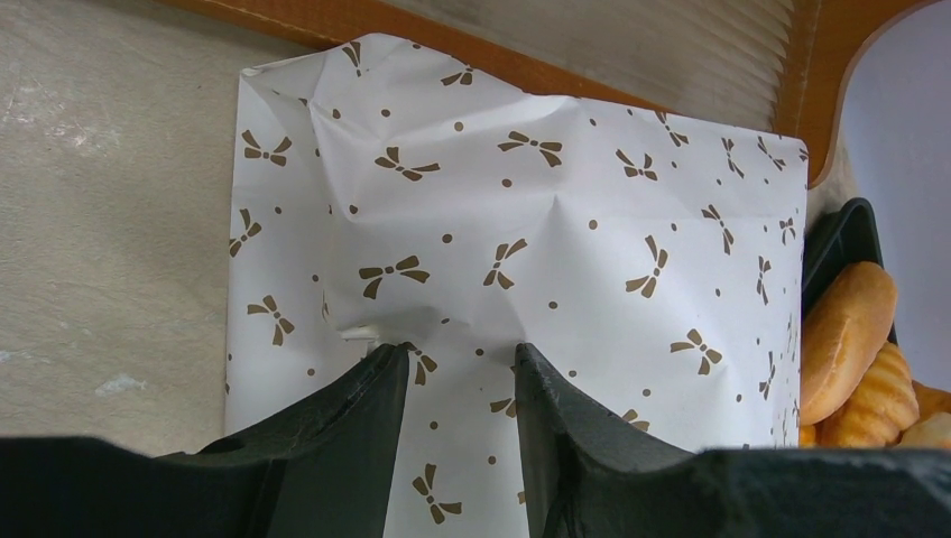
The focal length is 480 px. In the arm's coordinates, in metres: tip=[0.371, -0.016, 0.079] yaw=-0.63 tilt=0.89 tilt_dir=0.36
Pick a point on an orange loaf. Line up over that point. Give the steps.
Orange loaf: pixel (847, 324)
Where the gripper would land: (458, 352)
Error right in the image ≈ 0.385 m
Error up in the image ≈ -0.049 m (as if seen from straight overhead; perspective puts the point's pixel above the landing spot)
Image right, in the arm's axes = (cos(yaw), sin(yaw)) = (cos(-0.63), sin(-0.63)) = (0.808, -0.589)
Image up, in the arm's axes = (-sin(yaw), cos(yaw)) = (0.589, 0.808)
Move = error right × image right + error up × image up = 0.385 × (0.808, -0.589) + (-0.049) × (0.589, 0.808) = (0.282, -0.266) m
Target = tip + move = (0.371, -0.016) + (0.282, -0.266) = (0.653, -0.282) m
Distance to move = √(0.282² + (-0.266)²) = 0.388 m
Lined up to begin with (within 0.02 m)? 0.388 ≥ 0.02, so no
